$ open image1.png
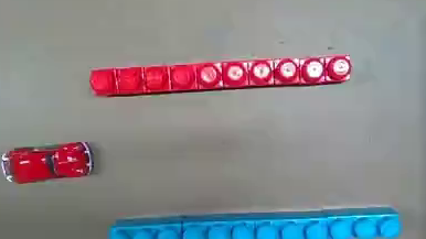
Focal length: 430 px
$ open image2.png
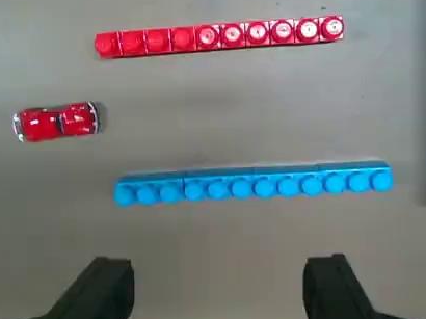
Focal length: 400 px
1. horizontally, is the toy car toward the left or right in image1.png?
Left.
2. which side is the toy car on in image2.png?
Left.
